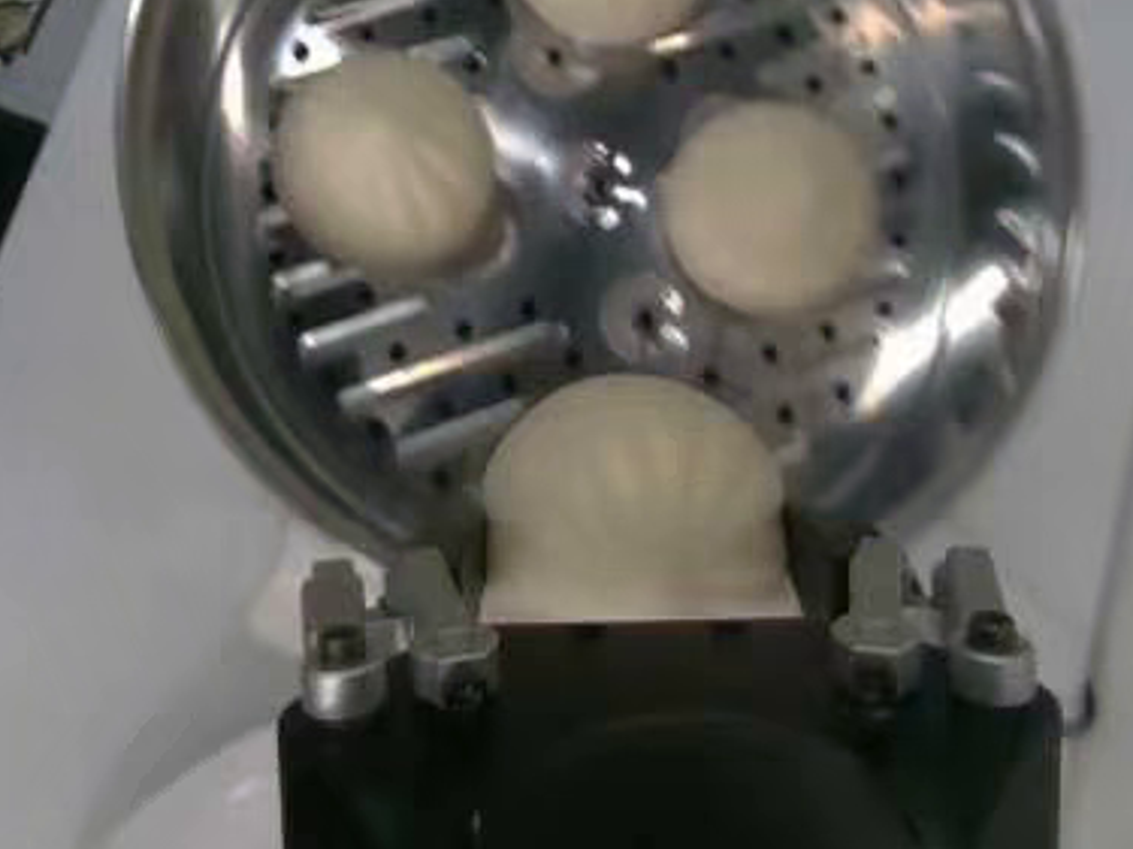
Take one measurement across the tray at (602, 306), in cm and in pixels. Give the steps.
Real size ≈ 28.7 cm
Edges: (122, 149), (1077, 149)
Apparent size = 1077 − 122 = 955 px
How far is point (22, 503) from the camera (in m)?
0.466
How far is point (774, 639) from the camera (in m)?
0.161
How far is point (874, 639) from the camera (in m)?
0.154
